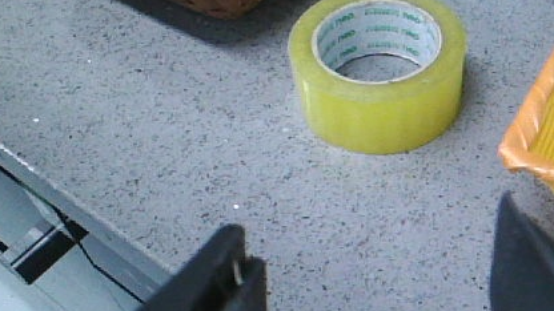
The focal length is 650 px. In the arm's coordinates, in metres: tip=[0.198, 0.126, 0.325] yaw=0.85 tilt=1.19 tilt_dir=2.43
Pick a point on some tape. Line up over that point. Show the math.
Tape: pixel (393, 116)
Spot straight below the gripper: below the picture
Error right in the picture ≈ 0.006 m
Error up in the picture ≈ 0.207 m
Picture right, in the arm's axes = (cos(yaw), sin(yaw)) = (cos(0.85), sin(0.85)) = (0.660, 0.751)
Picture up, in the arm's axes = (-sin(yaw), cos(yaw)) = (-0.751, 0.660)
Move = error right × picture right + error up × picture up = 0.006 × (0.660, 0.751) + 0.207 × (-0.751, 0.660) = (-0.151, 0.141) m
Goal = tip + move = (0.198, 0.126) + (-0.151, 0.141) = (0.047, 0.267) m
Distance to move = √((-0.151)² + 0.141²) = 0.207 m
Lined up before the move (within 0.02 m)? 0.207 ≥ 0.02, so no
